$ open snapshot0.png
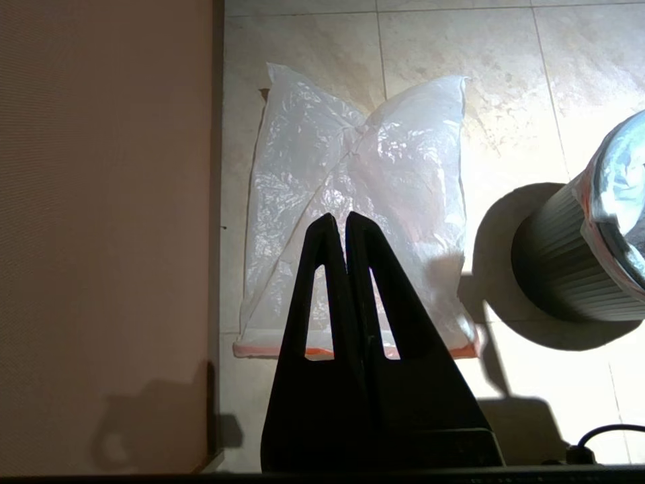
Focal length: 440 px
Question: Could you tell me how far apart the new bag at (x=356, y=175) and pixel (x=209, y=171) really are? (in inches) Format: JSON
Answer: {"answer_in": 9.6}

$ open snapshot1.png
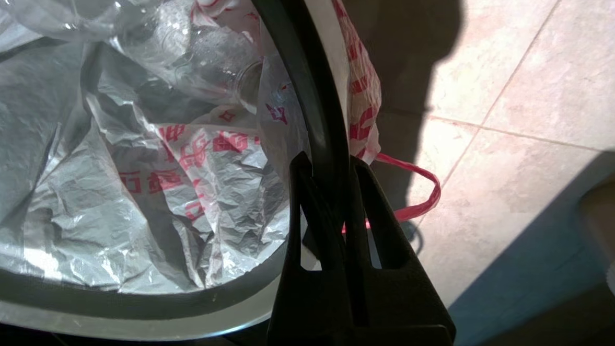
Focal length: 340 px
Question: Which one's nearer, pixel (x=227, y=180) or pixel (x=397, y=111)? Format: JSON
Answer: {"answer": "pixel (x=227, y=180)"}

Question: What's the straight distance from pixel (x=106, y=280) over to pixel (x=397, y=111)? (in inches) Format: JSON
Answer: {"answer_in": 13.9}

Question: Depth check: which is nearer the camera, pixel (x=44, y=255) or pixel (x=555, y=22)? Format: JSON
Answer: {"answer": "pixel (x=44, y=255)"}

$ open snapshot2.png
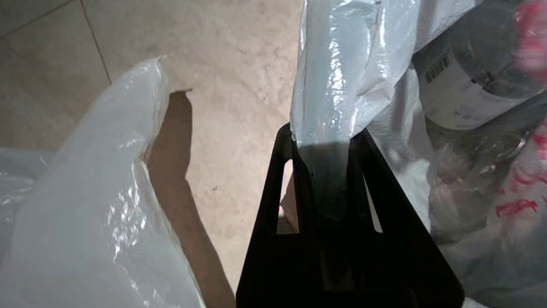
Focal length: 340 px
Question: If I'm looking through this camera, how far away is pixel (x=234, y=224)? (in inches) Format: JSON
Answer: {"answer_in": 17.4}

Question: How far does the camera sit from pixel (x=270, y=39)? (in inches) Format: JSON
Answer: {"answer_in": 19.7}

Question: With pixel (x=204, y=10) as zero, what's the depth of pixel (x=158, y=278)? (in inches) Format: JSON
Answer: {"answer_in": -9.4}

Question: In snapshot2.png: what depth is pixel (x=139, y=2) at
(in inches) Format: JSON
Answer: {"answer_in": 21.7}

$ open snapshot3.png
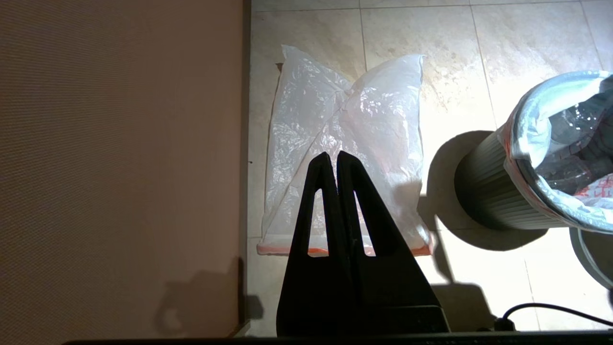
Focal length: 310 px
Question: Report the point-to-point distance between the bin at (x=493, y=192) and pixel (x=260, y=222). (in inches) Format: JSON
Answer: {"answer_in": 19.1}

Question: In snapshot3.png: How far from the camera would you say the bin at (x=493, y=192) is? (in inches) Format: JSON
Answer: {"answer_in": 22.8}

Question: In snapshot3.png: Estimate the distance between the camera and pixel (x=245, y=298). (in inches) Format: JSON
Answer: {"answer_in": 26.4}

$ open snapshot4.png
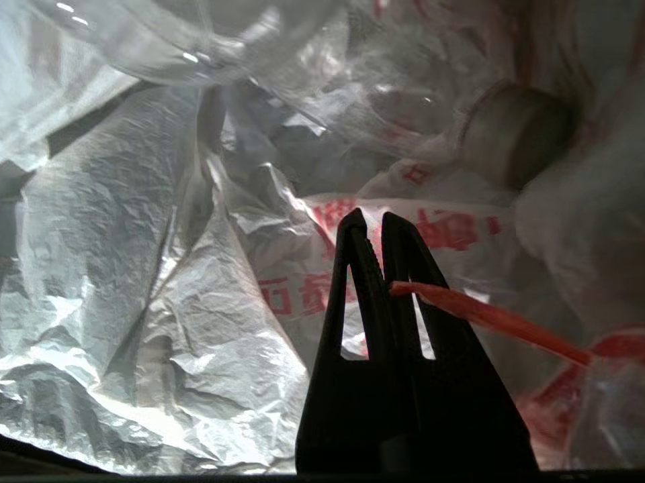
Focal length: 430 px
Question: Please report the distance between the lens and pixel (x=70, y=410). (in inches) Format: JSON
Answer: {"answer_in": 7.2}

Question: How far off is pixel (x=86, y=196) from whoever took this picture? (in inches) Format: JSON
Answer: {"answer_in": 7.5}

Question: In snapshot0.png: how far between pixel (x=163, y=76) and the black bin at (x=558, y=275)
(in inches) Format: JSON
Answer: {"answer_in": 22.8}

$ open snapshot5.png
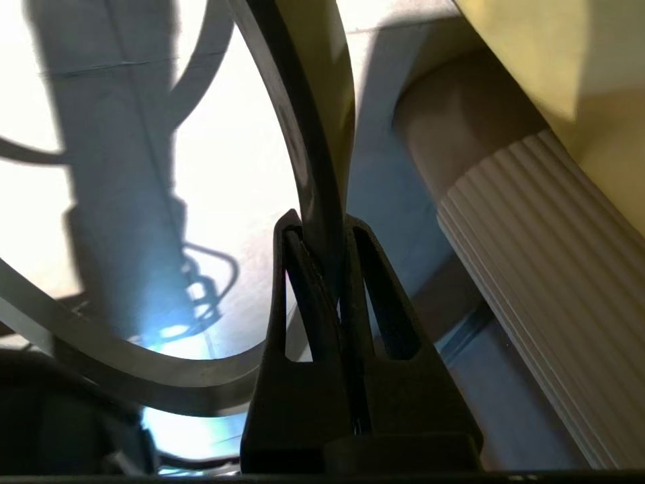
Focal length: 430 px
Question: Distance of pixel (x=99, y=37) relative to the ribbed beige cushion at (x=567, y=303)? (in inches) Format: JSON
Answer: {"answer_in": 12.8}

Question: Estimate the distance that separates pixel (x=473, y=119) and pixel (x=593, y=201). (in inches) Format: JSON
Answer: {"answer_in": 4.0}

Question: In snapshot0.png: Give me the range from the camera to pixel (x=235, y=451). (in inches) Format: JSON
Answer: {"answer_in": 25.6}

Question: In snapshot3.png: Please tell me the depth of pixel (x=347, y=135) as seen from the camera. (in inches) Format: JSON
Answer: {"answer_in": 26.3}

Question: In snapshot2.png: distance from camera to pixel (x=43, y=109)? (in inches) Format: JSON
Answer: {"answer_in": 22.1}

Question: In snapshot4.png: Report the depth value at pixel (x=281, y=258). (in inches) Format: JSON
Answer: {"answer_in": 8.0}

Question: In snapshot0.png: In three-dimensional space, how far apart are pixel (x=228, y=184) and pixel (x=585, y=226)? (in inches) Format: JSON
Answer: {"answer_in": 21.9}

